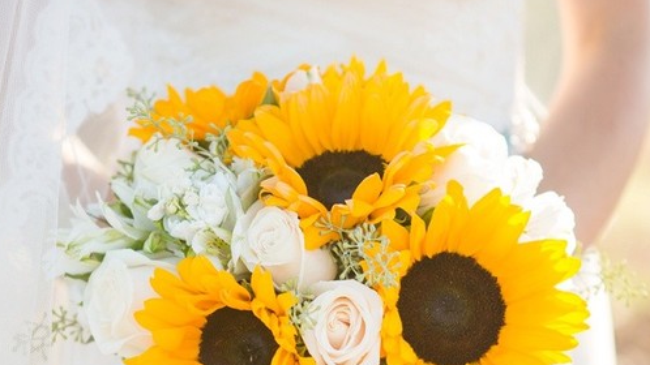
Of the large sunflower at (478,305) and the spot at (234,30), the one nearer the lens is the large sunflower at (478,305).
The bridal bouquet at (338,321) appears at a camera distance of 0.932m.
Of the spot at (618,31) and the dark sunflower center at (450,309), the shallower in depth is the dark sunflower center at (450,309).
